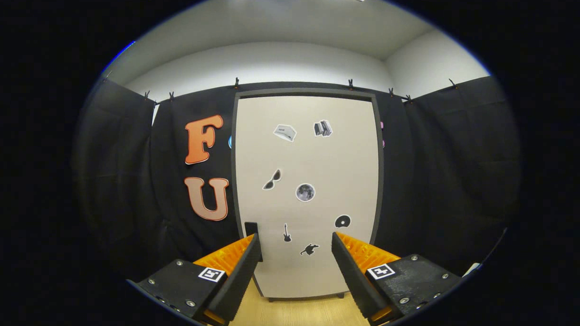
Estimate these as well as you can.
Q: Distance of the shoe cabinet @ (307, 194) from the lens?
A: Around 34.4 cm
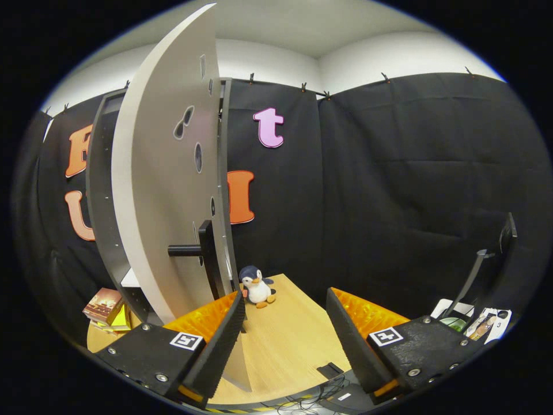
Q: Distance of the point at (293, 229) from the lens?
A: Around 115.7 cm
